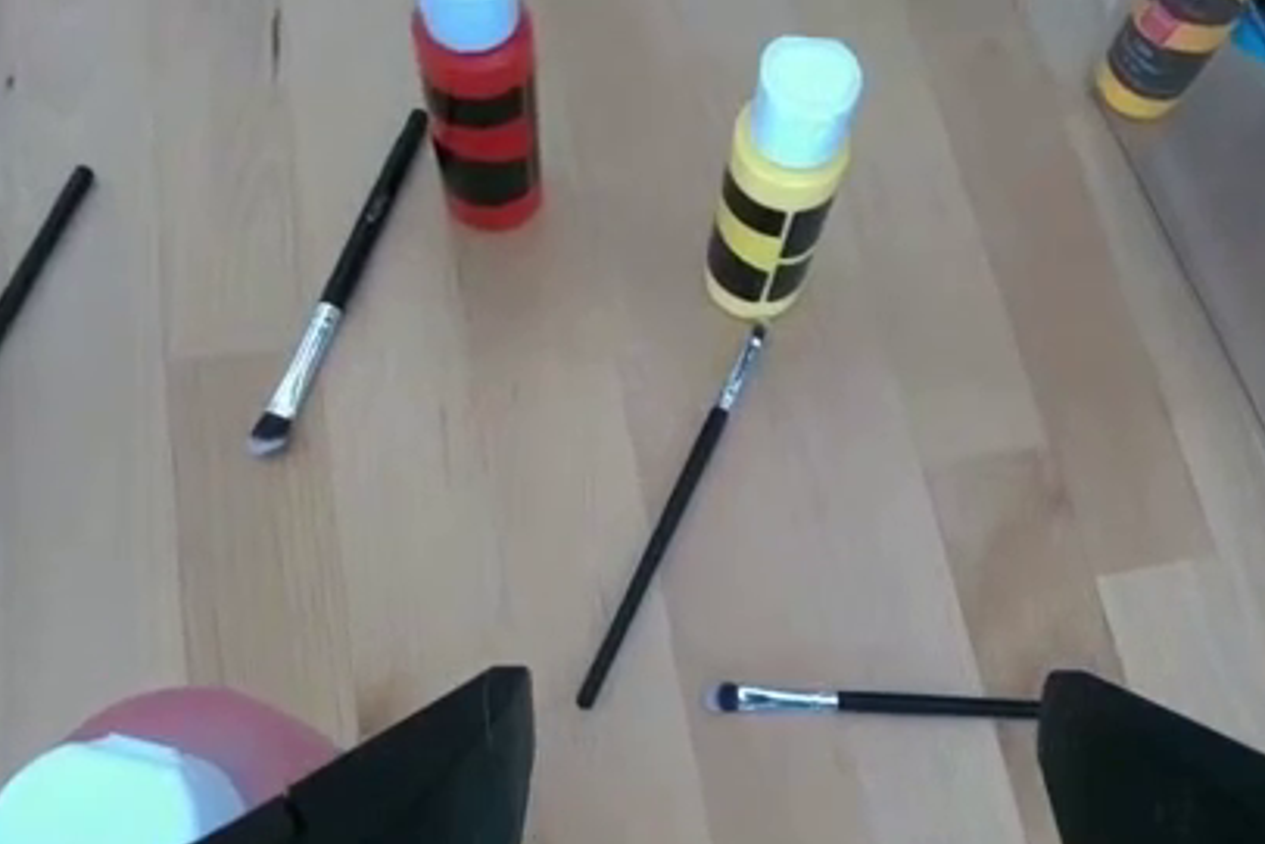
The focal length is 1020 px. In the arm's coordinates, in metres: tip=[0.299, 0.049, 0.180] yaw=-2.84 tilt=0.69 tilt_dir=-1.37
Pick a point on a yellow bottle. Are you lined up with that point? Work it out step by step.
Yellow bottle: pixel (792, 126)
Going straight down, the gripper lands at: (683, 820)
Error right in the picture ≈ 0.021 m
Error up in the picture ≈ 0.168 m
Picture right, in the arm's axes = (cos(yaw), sin(yaw)) = (cos(-2.84), sin(-2.84)) = (-0.955, -0.297)
Picture up, in the arm's axes = (-sin(yaw), cos(yaw)) = (0.297, -0.955)
Move = error right * picture right + error up * picture up = 0.021 * (-0.955, -0.297) + 0.168 * (0.297, -0.955) = (0.030, -0.167) m
Goal = tip + move = (0.299, 0.049) + (0.030, -0.167) = (0.329, -0.118) m
Length of the move = sqrt(0.030^2 + (-0.167)^2) = 0.170 m
Lined up (within 0.02 m)? 0.170 >= 0.02, so no
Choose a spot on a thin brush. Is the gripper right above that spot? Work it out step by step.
Thin brush: pixel (758, 331)
Going straight down, the gripper lands at: (683, 820)
Error right in the picture ≈ 0.024 m
Error up in the picture ≈ 0.160 m
Picture right, in the arm's axes = (cos(yaw), sin(yaw)) = (cos(-2.84), sin(-2.84)) = (-0.955, -0.297)
Picture up, in the arm's axes = (-sin(yaw), cos(yaw)) = (0.297, -0.955)
Move = error right * picture right + error up * picture up = 0.024 * (-0.955, -0.297) + 0.160 * (0.297, -0.955) = (0.025, -0.160) m
Goal = tip + move = (0.299, 0.049) + (0.025, -0.160) = (0.324, -0.111) m
Length of the move = sqrt(0.025^2 + (-0.160)^2) = 0.162 m
Lined up (within 0.02 m)? 0.162 >= 0.02, so no
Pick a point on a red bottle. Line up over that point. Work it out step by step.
Red bottle: pixel (503, 185)
Going straight down, the gripper lands at: (683, 820)
Error right in the picture ≈ -0.062 m
Error up in the picture ≈ 0.195 m
Picture right, in the arm's axes = (cos(yaw), sin(yaw)) = (cos(-2.84), sin(-2.84)) = (-0.955, -0.297)
Picture up, in the arm's axes = (-sin(yaw), cos(yaw)) = (0.297, -0.955)
Move = error right * picture right + error up * picture up = -0.062 * (-0.955, -0.297) + 0.195 * (0.297, -0.955) = (0.117, -0.168) m
Goal = tip + move = (0.299, 0.049) + (0.117, -0.168) = (0.416, -0.119) m
Length of the move = sqrt(0.117^2 + (-0.168)^2) = 0.205 m
Lined up before moving (within 0.02 m)? 0.205 >= 0.02, so no
